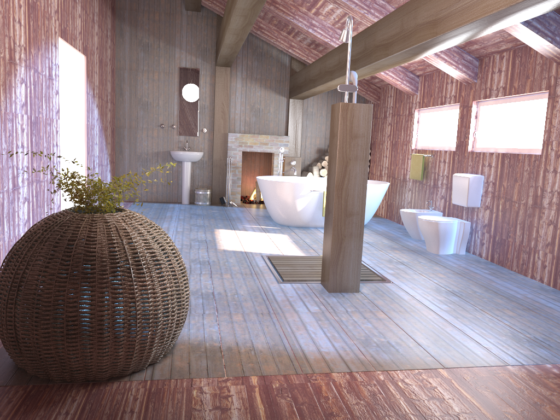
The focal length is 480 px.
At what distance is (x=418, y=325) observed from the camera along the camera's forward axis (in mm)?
3210

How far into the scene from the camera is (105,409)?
2.05m

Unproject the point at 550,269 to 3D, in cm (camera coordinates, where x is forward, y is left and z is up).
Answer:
(433, -242, -54)

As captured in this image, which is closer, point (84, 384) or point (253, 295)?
point (84, 384)

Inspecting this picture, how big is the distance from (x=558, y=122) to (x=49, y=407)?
14.4 feet

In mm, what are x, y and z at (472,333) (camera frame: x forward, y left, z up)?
(3109, -1236, -794)

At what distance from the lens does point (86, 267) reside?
2.17 m

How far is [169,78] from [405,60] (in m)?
5.18

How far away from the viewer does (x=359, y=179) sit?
3742 mm

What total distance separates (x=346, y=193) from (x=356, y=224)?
258 mm

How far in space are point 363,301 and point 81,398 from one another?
216 cm

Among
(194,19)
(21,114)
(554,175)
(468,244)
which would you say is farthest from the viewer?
(194,19)

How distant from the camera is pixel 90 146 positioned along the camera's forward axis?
21.7 feet

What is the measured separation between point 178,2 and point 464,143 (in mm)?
5544

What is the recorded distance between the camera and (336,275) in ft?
12.5

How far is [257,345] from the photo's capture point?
9.07 ft

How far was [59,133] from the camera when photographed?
5138 millimetres

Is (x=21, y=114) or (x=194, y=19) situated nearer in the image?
(x=21, y=114)

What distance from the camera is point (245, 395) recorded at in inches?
87.4

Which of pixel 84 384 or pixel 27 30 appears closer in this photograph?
pixel 84 384

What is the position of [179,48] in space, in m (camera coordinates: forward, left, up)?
(8.54, 1.77, 2.84)

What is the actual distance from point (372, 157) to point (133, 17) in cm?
485

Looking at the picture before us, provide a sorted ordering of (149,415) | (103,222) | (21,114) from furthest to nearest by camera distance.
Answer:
(21,114)
(103,222)
(149,415)
